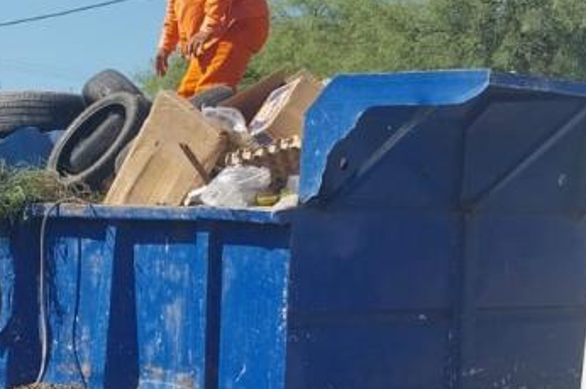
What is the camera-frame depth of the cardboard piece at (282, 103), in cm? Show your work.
Edge pixels: (301, 71), (269, 142)
True size across the view ~ 31.0 cm
Size in the image = sqrt((301 - 269)**2 + (142 - 71)**2) = 78 px
Focal length ~ 1490 px
Depth = focal length * true size / size in the image = 1490 * 31.0 / 78 = 592.2 cm
